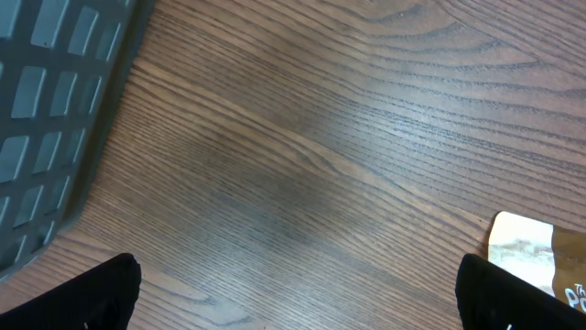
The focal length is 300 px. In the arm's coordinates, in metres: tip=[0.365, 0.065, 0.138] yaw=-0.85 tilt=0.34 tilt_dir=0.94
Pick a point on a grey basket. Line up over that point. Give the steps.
Grey basket: pixel (55, 101)
Where the gripper would land: (306, 184)
Offset right in the picture ≈ -0.137 m
Offset up in the picture ≈ 0.058 m
Picture right, in the arm's axes = (cos(yaw), sin(yaw)) = (cos(-0.85), sin(-0.85)) = (0.660, -0.751)
Picture up, in the arm's axes = (-sin(yaw), cos(yaw)) = (0.751, 0.660)
Move = offset right · picture right + offset up · picture up = -0.137 · (0.660, -0.751) + 0.058 · (0.751, 0.660) = (-0.047, 0.141) m
Target = tip + move = (0.365, 0.065) + (-0.047, 0.141) = (0.318, 0.206) m
Distance to move = √((-0.047)² + 0.141²) = 0.149 m
Lined up already (within 0.02 m)? 0.149 ≥ 0.02, so no
